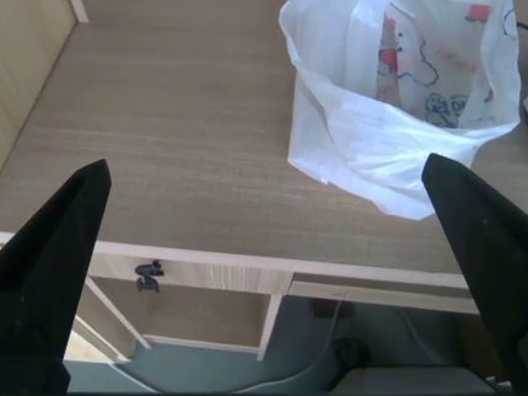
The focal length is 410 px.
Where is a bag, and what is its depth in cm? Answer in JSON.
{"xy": [397, 25], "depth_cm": 50.3}
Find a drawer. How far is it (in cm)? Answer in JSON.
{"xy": [187, 273], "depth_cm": 45.5}
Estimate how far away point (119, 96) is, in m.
0.48
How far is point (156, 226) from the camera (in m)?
0.39
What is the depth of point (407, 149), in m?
0.33
